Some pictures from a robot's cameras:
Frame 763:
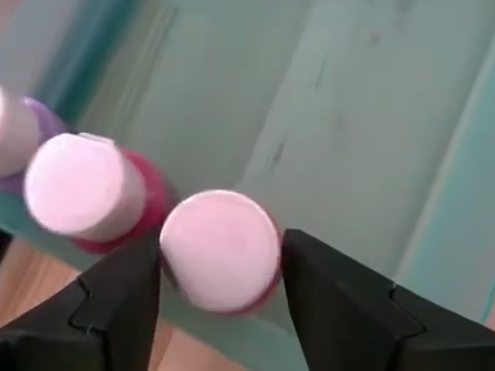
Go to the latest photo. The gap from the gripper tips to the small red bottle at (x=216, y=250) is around 0.7 inches.
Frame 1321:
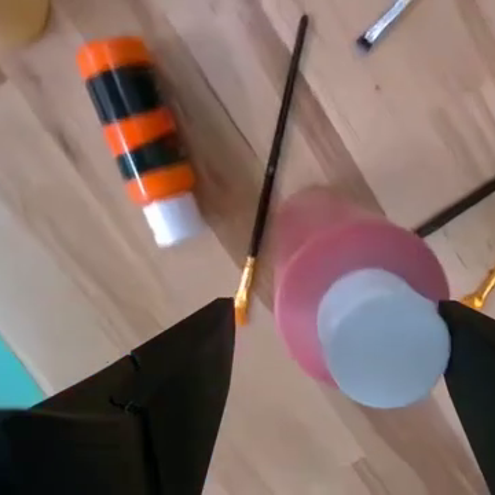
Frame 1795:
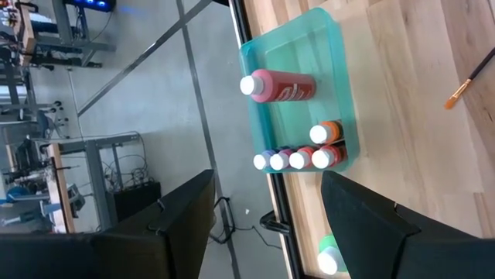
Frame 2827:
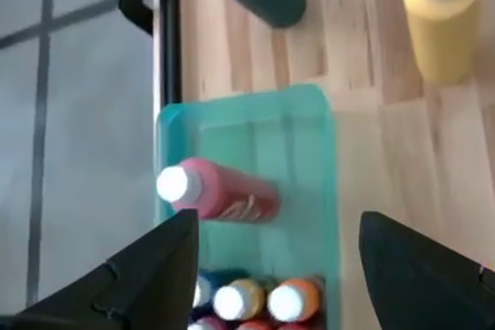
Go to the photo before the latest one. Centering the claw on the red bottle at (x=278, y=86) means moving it 1.3 inches right and 0.2 inches up.
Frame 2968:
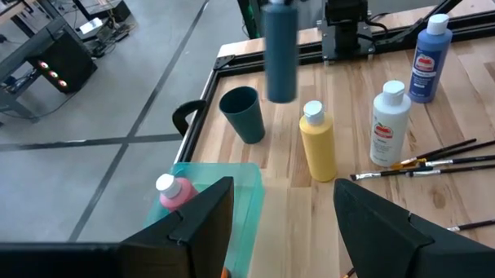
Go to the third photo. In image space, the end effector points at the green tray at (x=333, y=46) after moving up.
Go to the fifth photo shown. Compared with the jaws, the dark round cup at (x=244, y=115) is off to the left.
